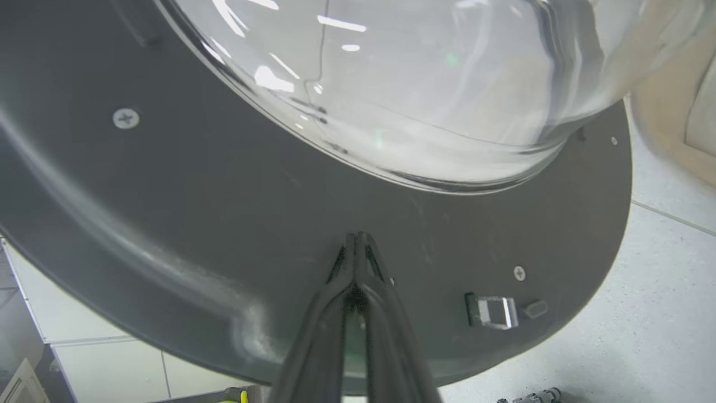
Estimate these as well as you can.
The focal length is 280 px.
real distance the spot at (628, 308) to the spot at (577, 357):
12.2 cm
estimated depth of the spot at (628, 308):
41.5 cm
the spot at (574, 337) to the spot at (639, 224) dist:
22.0 cm
closest between the spot at (574, 337) and the spot at (651, 273):
the spot at (651, 273)
the spot at (607, 379) camera depth:
41.9 cm
dist the spot at (624, 308) to the spot at (607, 379):
12.0 cm
